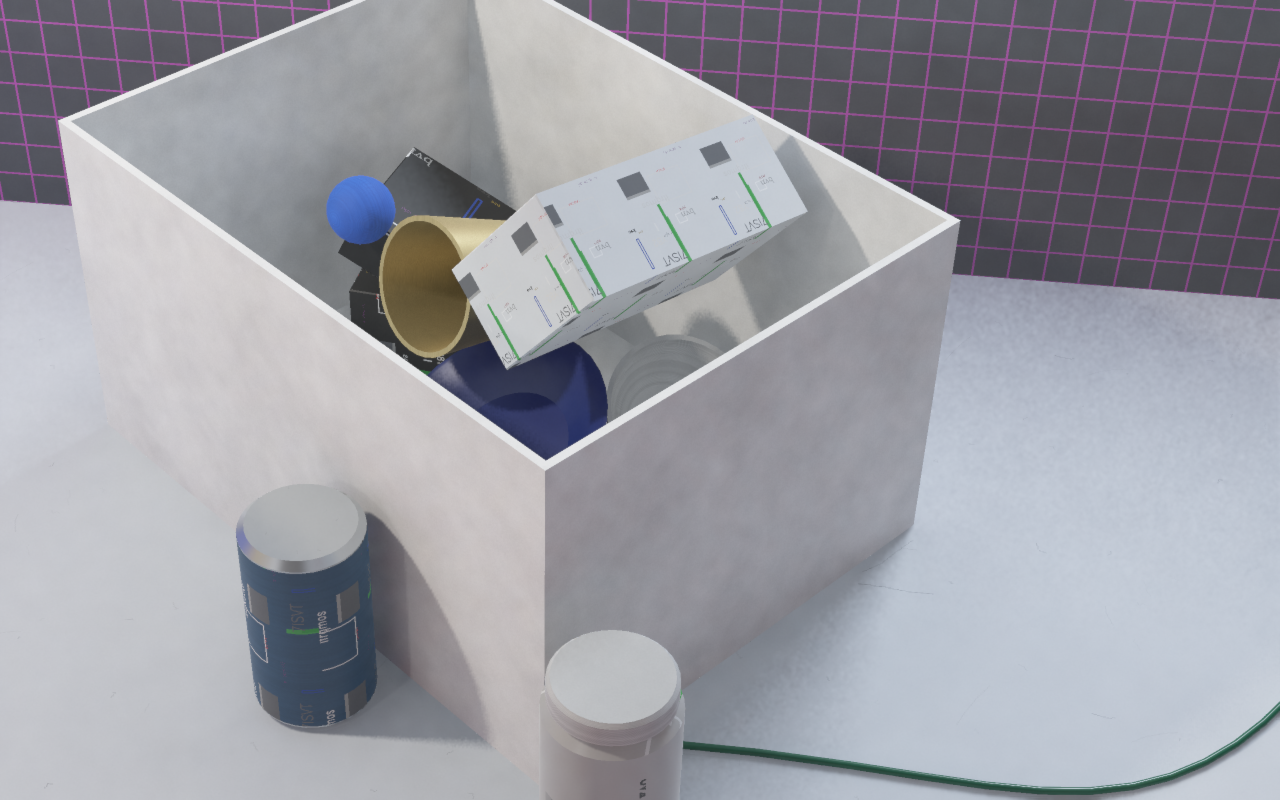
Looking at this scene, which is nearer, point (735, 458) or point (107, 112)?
point (735, 458)

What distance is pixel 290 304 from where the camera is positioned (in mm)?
1076

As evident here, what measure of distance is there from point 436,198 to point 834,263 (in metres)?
0.26

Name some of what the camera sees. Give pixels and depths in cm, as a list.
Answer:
- ball [360, 209]: 121.8 cm
- jar [611, 720]: 96.0 cm

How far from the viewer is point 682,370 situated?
128.2 cm

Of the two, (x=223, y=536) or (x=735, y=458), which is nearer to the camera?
(x=735, y=458)

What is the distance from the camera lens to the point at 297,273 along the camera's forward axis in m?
1.37

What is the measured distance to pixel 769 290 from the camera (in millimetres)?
1267

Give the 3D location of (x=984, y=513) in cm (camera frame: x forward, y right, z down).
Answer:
(128.2, 20.8, 6.8)

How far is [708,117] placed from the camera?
4.065ft

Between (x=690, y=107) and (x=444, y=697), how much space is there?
373mm

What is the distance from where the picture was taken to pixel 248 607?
1.09 metres

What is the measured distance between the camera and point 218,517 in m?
1.26

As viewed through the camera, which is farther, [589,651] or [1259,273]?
[1259,273]

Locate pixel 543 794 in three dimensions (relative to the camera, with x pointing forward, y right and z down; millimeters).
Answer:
(1015, -46, 188)

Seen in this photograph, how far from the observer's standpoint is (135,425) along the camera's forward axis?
129.0cm

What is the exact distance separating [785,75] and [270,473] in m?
0.61

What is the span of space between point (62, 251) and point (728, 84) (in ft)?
1.68
